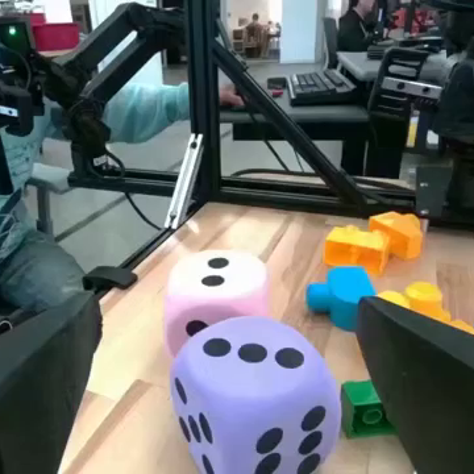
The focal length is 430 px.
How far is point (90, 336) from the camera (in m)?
0.100
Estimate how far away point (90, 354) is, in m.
0.101
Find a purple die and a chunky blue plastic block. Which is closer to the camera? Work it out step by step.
Purple die: at (254, 387), depth ≈ 22.7 cm
Chunky blue plastic block: at (333, 296), depth ≈ 38.3 cm
Comparison: 22.7 < 38.3
Closer to the camera: purple die
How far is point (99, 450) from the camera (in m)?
0.290
